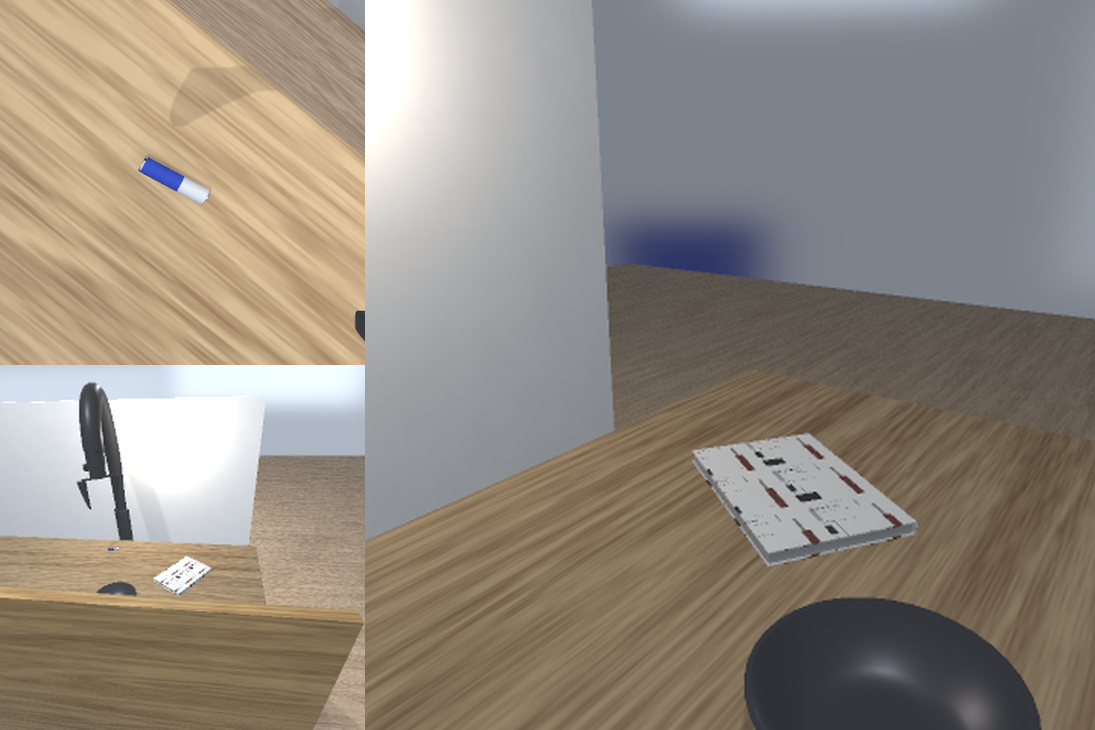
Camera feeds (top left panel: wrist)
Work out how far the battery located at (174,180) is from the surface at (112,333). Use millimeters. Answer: Roughly 109 millimeters
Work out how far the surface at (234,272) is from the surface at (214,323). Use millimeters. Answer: Roughly 35 millimeters
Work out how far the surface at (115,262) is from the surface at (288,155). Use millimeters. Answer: Roughly 127 millimeters
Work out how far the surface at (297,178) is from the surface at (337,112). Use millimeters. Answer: Roughly 761 millimeters
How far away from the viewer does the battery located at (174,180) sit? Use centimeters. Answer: Roughly 32.0 centimeters
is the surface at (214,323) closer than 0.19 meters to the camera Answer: No
